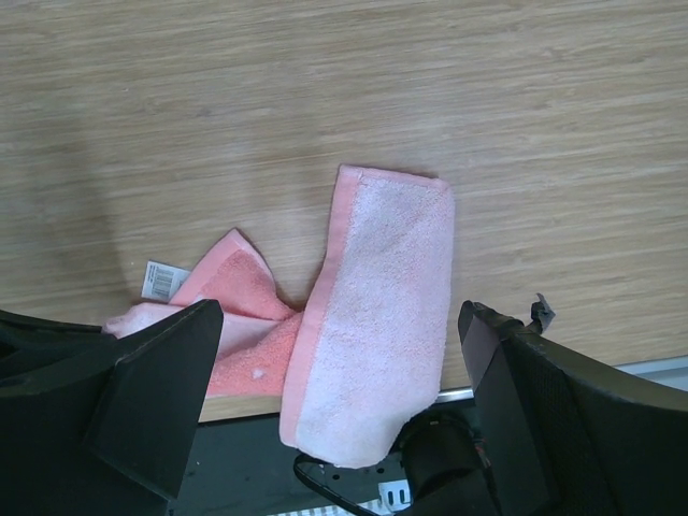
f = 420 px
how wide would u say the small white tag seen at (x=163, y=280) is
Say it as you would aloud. Twenty-seven millimetres
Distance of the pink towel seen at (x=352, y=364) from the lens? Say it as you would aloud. Three hundred millimetres
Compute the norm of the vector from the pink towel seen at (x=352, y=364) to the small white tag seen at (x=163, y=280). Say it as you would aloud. One hundred fifty-five millimetres
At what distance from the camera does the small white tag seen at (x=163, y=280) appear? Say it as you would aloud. Three hundred seventeen millimetres
